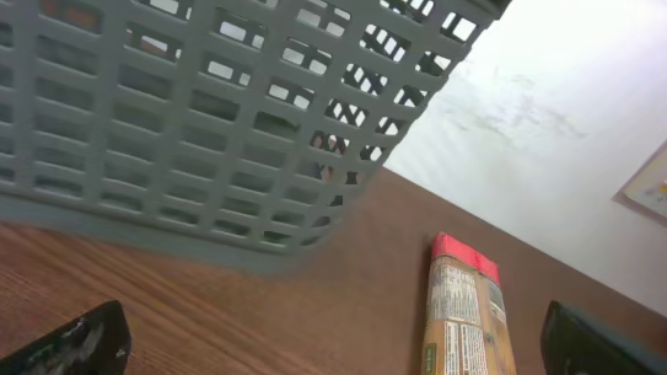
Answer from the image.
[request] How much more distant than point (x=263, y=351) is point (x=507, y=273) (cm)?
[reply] 24.6
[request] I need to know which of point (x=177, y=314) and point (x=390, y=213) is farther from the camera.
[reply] point (x=390, y=213)
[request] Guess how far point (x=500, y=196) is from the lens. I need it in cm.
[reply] 61.8
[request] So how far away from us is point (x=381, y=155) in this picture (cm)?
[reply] 26.9
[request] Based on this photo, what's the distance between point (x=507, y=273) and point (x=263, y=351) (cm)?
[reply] 37.3
